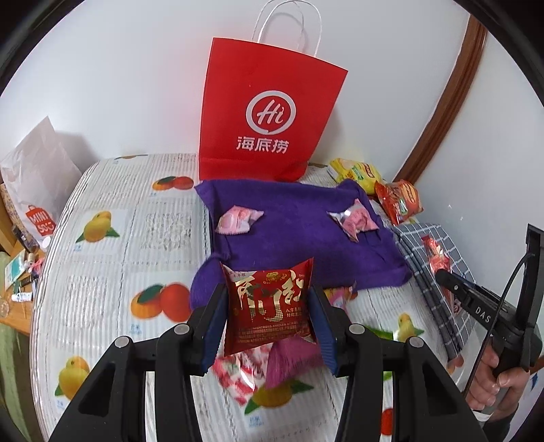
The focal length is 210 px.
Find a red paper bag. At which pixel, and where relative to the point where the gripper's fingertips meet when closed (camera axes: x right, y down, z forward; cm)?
[268, 119], offset (0.1, -22.7, 17.8)

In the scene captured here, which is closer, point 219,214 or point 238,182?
point 219,214

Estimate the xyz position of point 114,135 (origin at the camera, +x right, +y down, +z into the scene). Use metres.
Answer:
(-0.348, -0.227, 0.337)

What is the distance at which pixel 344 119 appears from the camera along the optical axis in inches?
17.86

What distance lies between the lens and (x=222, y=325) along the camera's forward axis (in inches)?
3.69

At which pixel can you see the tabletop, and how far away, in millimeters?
(101, 272), 218 millimeters

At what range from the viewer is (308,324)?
0.366 ft

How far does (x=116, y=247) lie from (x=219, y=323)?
257 mm

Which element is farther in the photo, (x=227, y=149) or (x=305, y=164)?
(x=305, y=164)

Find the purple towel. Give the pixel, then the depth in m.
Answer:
(299,231), 0.351 m

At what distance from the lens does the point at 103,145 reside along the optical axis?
342mm

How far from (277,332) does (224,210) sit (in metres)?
0.260

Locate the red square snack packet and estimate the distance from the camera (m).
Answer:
[270,307], 0.107 m

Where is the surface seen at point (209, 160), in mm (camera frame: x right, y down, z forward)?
(-107, -138, 357)

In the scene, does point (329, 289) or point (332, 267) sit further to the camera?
point (332, 267)

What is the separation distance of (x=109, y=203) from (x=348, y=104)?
22.29 inches

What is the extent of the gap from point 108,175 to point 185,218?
0.230 m

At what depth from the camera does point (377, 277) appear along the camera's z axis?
292 mm

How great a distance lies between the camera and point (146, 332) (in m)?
0.194

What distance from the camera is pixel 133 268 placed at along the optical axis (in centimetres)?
23.8

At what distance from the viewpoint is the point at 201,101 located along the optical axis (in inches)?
13.80
